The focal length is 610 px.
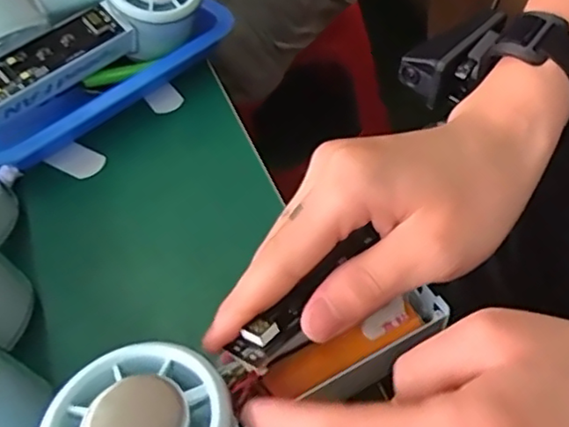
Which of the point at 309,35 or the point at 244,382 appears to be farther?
the point at 309,35

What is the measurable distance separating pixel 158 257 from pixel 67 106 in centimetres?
12.9

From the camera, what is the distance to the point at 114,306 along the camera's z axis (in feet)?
1.030

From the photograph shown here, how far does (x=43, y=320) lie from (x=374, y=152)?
0.177 metres

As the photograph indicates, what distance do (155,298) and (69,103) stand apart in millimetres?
152

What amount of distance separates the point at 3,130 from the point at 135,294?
131 millimetres

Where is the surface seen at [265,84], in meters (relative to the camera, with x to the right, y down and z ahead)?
(-0.025, -0.176, 0.815)

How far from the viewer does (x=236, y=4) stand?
0.750m

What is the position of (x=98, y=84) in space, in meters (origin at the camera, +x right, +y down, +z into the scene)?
(-0.116, -0.084, 0.396)

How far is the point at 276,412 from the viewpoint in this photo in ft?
0.685

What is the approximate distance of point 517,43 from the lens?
274 mm

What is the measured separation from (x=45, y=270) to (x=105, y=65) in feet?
0.436

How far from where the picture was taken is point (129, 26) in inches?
14.59

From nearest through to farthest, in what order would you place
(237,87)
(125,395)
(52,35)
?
(125,395)
(52,35)
(237,87)

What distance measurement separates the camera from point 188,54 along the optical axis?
15.12 inches

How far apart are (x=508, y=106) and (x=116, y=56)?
248mm

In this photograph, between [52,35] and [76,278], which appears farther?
[52,35]

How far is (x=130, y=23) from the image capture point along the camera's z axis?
36.4 centimetres

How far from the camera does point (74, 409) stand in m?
0.220

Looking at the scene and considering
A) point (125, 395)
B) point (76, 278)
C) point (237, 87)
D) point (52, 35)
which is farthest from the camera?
point (237, 87)

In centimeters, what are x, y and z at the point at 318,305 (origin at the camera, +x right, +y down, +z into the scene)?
(1.4, 3.2, 23.2)

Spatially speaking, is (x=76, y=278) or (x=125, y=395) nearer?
(x=125, y=395)

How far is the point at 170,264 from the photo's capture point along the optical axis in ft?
1.081
